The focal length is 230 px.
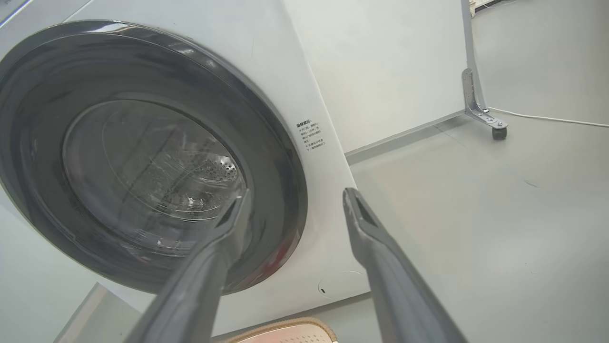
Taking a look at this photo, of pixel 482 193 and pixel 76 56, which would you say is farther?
pixel 482 193

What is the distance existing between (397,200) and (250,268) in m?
0.569

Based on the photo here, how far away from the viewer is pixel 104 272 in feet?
1.501

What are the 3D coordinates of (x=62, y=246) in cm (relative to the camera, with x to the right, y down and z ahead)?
(-45.3, 10.4, 42.1)

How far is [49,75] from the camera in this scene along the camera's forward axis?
0.265 metres

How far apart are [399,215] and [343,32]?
0.617 m

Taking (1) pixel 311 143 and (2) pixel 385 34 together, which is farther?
(2) pixel 385 34

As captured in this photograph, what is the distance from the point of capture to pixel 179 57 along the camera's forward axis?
0.884ft

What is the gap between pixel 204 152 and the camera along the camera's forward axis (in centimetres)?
39.8

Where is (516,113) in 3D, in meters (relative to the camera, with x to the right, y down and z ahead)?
(0.829, -0.304, 0.895)

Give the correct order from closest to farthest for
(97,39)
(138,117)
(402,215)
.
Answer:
(97,39) → (138,117) → (402,215)

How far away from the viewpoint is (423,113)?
92.6cm

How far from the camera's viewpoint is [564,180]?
23.36 inches

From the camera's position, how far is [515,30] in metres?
1.608

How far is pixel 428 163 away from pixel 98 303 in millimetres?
1630

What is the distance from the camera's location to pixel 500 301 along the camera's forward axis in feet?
1.500

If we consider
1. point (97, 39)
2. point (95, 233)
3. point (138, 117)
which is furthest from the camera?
point (95, 233)

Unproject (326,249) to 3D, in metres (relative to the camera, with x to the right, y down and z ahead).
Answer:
(0.044, 0.120, 0.482)

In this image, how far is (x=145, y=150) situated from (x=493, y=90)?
56.27 inches

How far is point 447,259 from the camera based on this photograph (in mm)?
575

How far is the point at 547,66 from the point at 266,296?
1.580 meters

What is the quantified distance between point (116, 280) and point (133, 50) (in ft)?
1.447

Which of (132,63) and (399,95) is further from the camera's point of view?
(399,95)
